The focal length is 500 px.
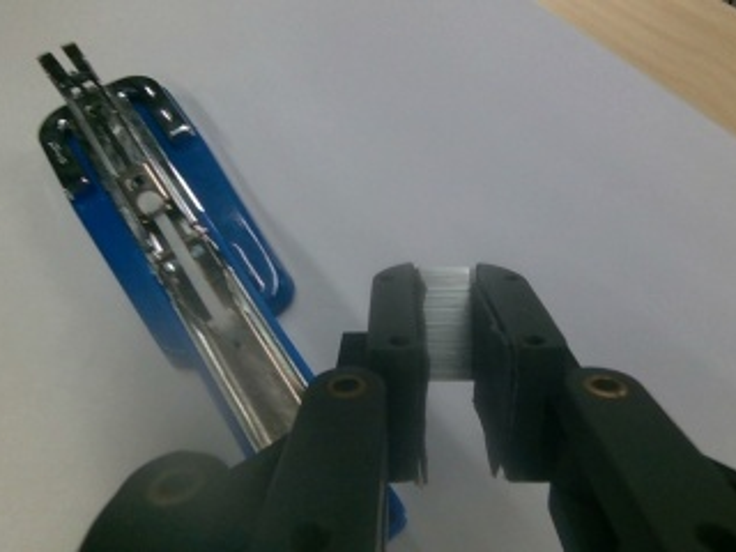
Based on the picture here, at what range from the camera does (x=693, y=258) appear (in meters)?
0.173

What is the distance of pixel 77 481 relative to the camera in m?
0.163

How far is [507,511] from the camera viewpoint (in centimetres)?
14.5

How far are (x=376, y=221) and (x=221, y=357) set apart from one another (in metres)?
0.082

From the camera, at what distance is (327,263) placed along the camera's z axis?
0.189 metres

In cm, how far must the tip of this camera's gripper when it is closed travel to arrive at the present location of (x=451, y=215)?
8.8

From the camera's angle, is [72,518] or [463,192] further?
[463,192]

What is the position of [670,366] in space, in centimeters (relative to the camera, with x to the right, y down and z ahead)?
(9.9, 3.0, 15.7)

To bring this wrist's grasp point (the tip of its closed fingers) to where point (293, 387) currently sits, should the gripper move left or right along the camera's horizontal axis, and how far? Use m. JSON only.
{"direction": "left", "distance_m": 0.035}

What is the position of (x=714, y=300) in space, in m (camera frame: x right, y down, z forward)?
(0.120, 0.008, 0.165)

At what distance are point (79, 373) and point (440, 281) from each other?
0.142 m

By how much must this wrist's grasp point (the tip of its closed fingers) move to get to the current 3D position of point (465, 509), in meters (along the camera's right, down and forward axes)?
(0.013, 0.063, 0.035)

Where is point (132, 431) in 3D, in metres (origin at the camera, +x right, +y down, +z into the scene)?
(-0.077, 0.051, 0.168)

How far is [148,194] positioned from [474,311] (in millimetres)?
126

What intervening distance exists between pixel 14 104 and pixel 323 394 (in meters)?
0.259

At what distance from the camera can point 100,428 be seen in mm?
169

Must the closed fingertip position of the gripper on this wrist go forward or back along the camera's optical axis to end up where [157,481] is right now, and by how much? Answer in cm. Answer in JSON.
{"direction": "back", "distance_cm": 5.4}

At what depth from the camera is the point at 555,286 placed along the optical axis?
0.174m

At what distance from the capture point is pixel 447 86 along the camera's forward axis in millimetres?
223

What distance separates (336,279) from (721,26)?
25.1 cm

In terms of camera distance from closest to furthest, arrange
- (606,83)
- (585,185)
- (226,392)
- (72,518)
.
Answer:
(226,392)
(72,518)
(585,185)
(606,83)

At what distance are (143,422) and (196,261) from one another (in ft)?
0.191

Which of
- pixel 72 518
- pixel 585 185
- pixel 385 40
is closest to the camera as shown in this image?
pixel 72 518

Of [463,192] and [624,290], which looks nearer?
[624,290]

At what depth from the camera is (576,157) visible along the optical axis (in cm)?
19.8

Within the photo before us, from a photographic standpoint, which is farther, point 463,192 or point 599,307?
point 463,192

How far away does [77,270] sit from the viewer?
0.651 feet
